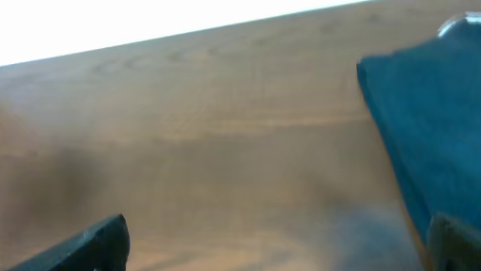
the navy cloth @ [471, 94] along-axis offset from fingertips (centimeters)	27.5
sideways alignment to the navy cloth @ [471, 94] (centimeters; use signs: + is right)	23.2
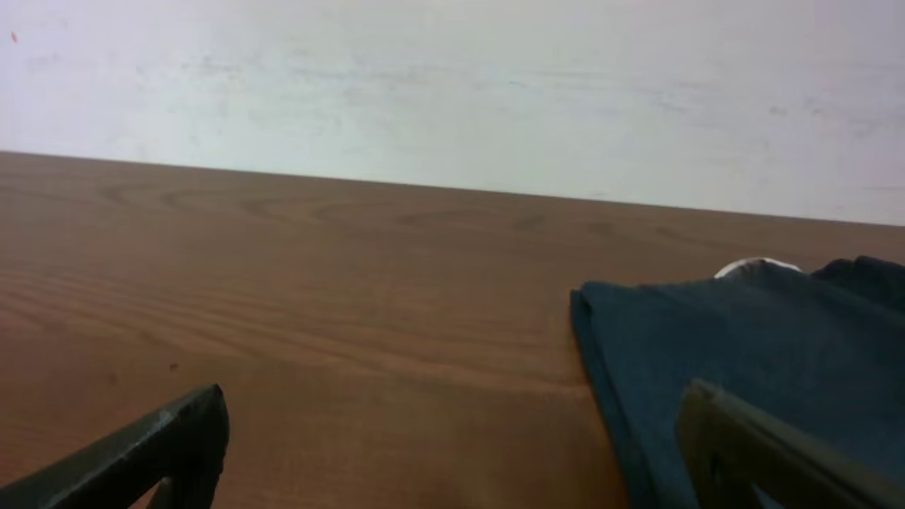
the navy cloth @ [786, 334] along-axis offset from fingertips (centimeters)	18.7
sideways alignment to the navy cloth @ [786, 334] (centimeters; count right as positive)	22.8
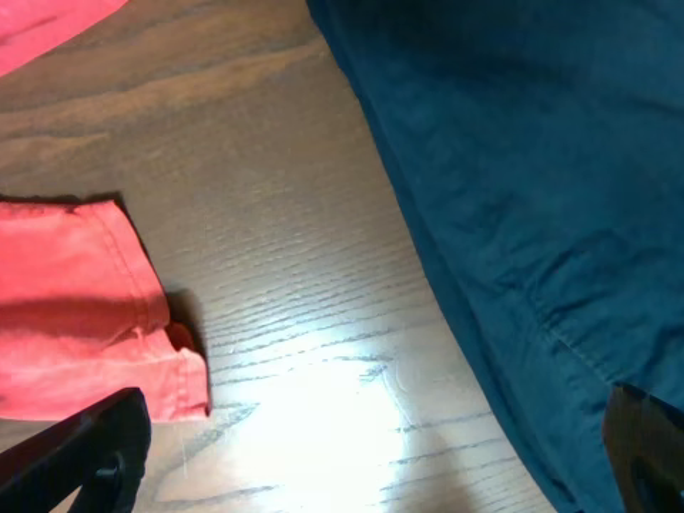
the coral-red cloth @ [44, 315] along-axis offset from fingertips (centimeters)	16.4
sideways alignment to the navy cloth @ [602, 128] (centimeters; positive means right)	12.2
